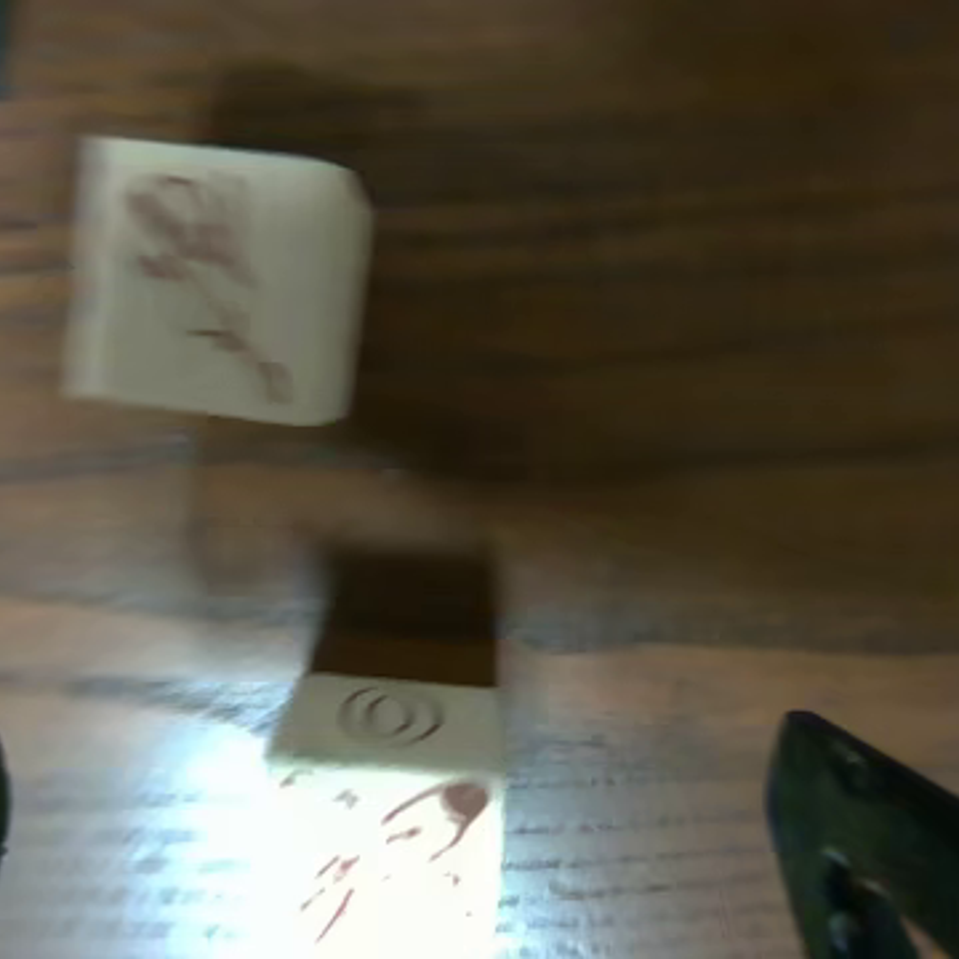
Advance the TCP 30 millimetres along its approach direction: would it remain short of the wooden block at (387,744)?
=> no
